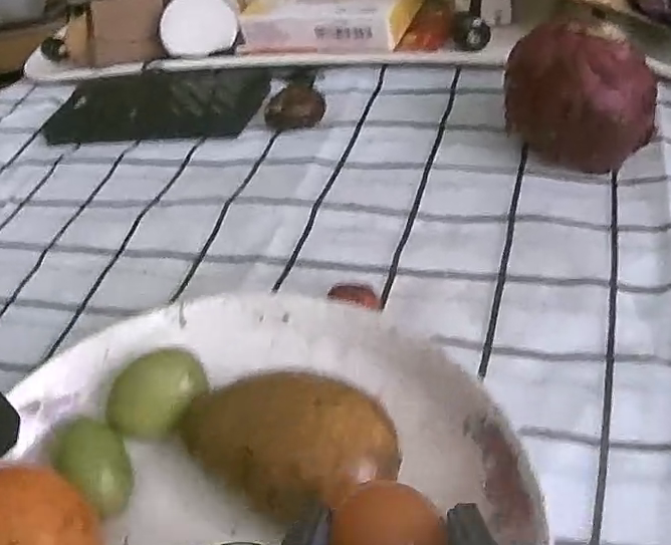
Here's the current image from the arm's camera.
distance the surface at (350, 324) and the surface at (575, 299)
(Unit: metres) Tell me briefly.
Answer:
The distance of the surface at (350, 324) from the surface at (575, 299) is about 0.097 metres.
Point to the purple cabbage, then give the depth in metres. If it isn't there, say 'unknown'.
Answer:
(580, 98), 0.322 metres
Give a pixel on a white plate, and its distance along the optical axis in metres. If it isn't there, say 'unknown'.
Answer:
(258, 319), 0.272 metres
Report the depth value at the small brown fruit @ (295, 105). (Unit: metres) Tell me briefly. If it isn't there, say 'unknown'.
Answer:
Measured from the camera, the small brown fruit @ (295, 105) is 0.421 metres away.
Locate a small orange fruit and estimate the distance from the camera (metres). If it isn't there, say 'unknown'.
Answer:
(389, 540), 0.129 metres
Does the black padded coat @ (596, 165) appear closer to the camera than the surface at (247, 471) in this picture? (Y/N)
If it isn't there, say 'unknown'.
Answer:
unknown
